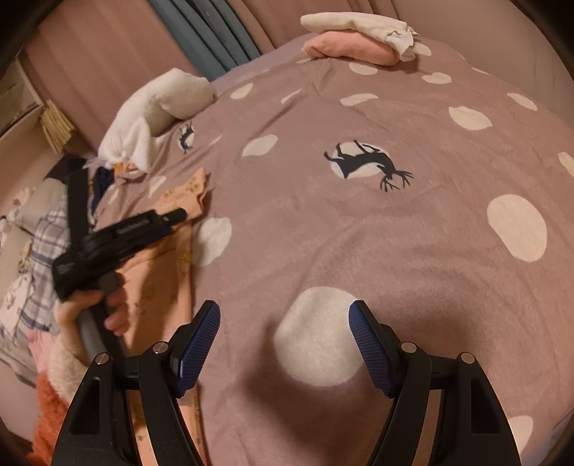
In this image, is pixel (146, 325) over 12 cm away from the camera?
yes

Distance of pixel (320, 396) from the lens? [centimetres] Digits only.
11.6

Estimate the distance from the camera to pixel (439, 337). [centimetres] Digits only.
10.4

At what distance from the camera does pixel (304, 155) appear? [centimetres] Digits only.
26.7

How far does pixel (109, 201) lie from the point of view of this shot? [centimetres] Digits only.
56.0

Which is closest to the camera between pixel (170, 103) and pixel (424, 104)?
pixel (424, 104)

Any idea how far pixel (424, 104) is from pixel (109, 201)? [centimetres] Digits only.
86.9

How far off is pixel (170, 103) from pixel (320, 396)? [centimetres] Digits only.
68.4

